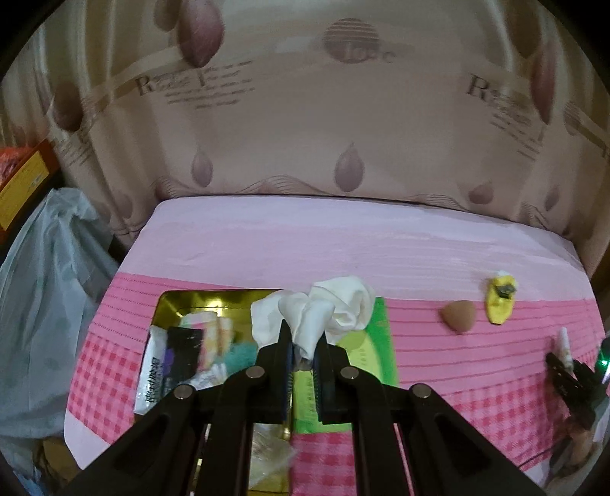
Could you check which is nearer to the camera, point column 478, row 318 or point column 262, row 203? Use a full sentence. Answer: Out of point column 478, row 318 and point column 262, row 203, closest to the camera is point column 478, row 318.
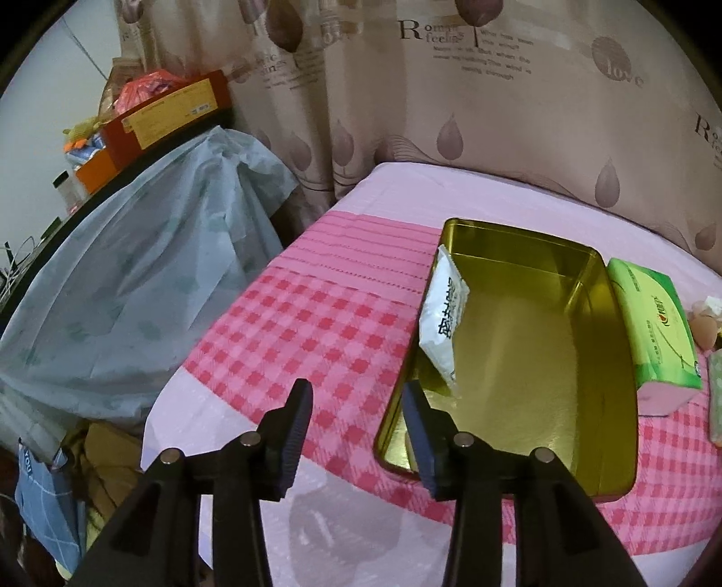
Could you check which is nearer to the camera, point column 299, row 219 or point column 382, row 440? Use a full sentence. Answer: Out of point column 299, row 219 and point column 382, row 440, closest to the camera is point column 382, row 440.
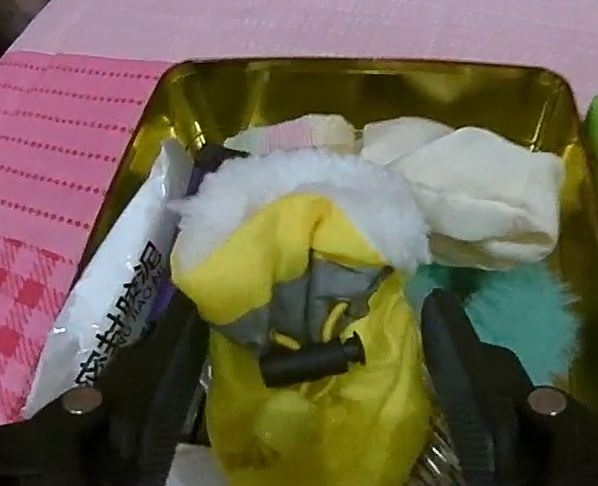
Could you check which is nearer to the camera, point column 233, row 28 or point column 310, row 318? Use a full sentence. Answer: Out of point column 233, row 28 and point column 310, row 318, closest to the camera is point column 310, row 318.
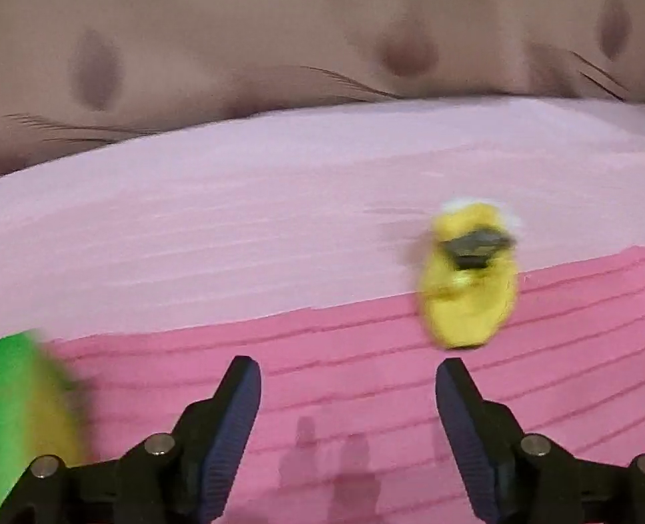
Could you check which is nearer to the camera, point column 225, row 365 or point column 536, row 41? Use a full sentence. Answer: Out of point column 225, row 365 and point column 536, row 41, closest to the camera is point column 225, row 365.
